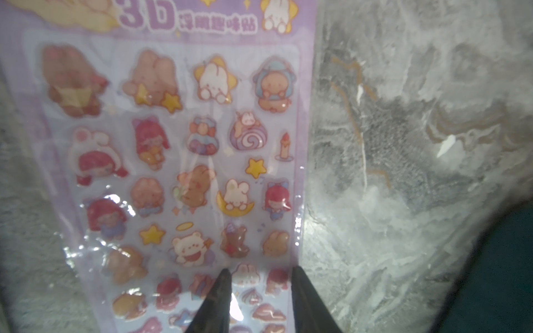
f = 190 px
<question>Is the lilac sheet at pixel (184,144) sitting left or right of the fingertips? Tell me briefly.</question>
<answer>I'm going with left.</answer>
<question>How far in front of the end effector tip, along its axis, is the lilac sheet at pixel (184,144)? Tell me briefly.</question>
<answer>0.9 cm.</answer>
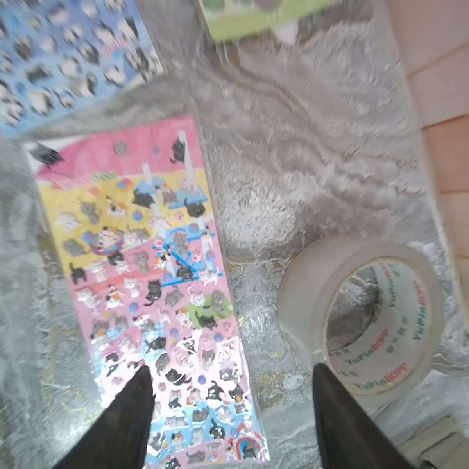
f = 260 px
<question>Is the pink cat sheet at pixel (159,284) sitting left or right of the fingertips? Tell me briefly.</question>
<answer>I'm going with left.</answer>
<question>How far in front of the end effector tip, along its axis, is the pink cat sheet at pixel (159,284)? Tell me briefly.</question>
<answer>7.8 cm.</answer>
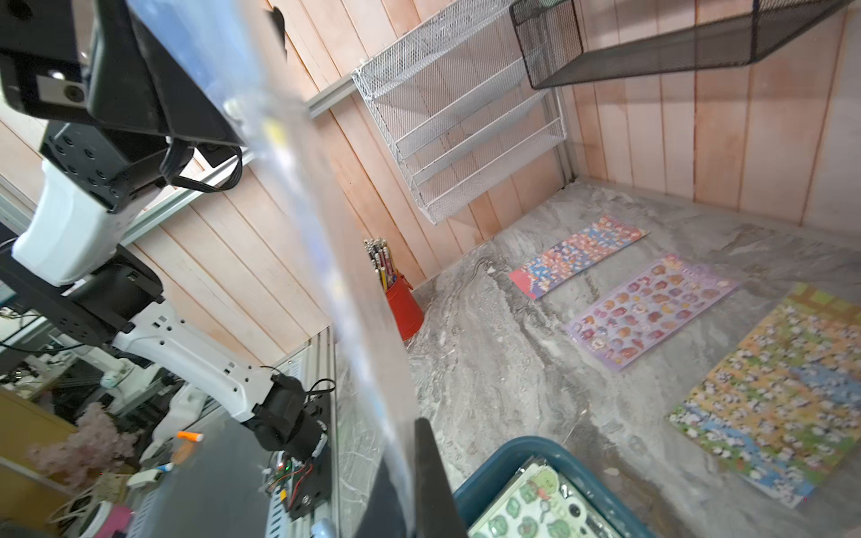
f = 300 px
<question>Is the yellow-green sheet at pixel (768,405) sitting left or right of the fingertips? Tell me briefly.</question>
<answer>I'm going with right.</answer>
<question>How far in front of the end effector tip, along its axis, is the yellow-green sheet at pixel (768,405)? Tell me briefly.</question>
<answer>14.3 cm.</answer>
